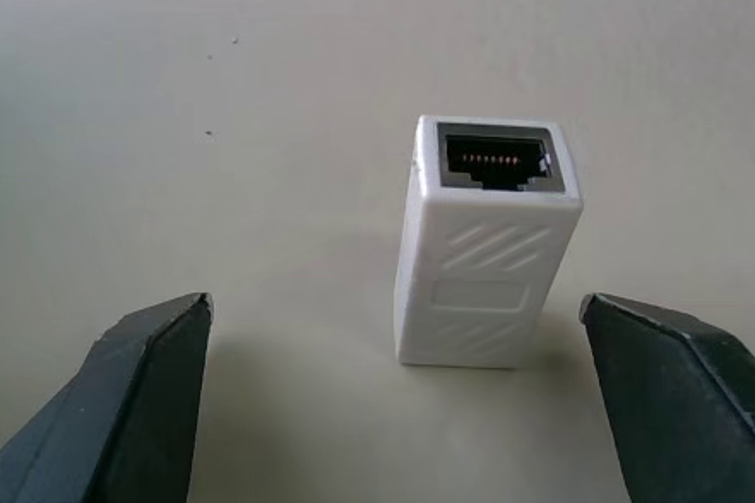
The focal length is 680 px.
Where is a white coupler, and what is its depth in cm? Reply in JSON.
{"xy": [490, 238], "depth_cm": 9.1}
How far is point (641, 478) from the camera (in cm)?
8.3
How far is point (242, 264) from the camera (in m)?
0.120
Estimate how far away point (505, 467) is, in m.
0.099
